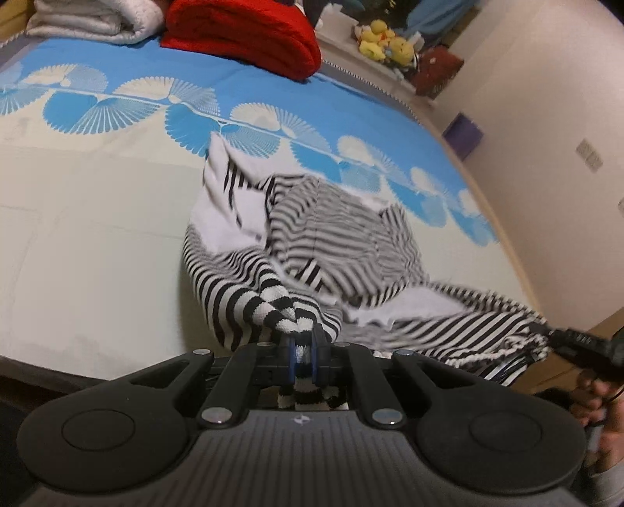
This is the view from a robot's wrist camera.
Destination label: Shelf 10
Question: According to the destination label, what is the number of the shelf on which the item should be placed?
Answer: The item should be placed on shelf 10.

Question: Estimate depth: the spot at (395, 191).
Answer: I'd estimate 76.6 centimetres.

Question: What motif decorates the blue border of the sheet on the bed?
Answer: Blue and white fan shapes

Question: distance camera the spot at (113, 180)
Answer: Roughly 35.9 centimetres from the viewpoint.

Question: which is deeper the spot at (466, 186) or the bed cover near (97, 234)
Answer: the spot at (466, 186)

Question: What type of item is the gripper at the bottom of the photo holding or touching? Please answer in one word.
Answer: Clothing

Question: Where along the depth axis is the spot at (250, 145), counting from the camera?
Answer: The spot at (250, 145) sits about 56.9 centimetres away.

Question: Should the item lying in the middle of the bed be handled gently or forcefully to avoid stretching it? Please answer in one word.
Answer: Gently

